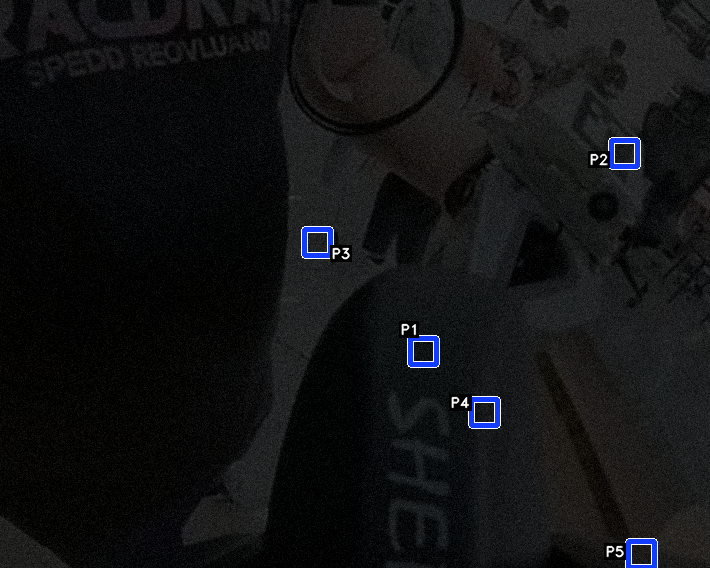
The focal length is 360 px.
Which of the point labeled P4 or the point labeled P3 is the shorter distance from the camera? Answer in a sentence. When the point labeled P4 and the point labeled P3 are compared by distance to the camera, the closer is the point labeled P4.
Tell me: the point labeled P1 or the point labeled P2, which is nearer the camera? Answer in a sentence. Between the point labeled P1 and the point labeled P2, the one that comes first in depth is the point labeled P1.
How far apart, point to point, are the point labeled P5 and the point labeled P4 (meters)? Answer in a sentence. The direct distance between the point labeled P5 and the point labeled P4 works out to 0.059m.
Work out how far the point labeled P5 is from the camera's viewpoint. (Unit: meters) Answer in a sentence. The point labeled P5 lies at roughly 0.059m from the camera.
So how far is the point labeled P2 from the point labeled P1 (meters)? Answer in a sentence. The point labeled P2 and the point labeled P1 sit about 0.206m from each other.
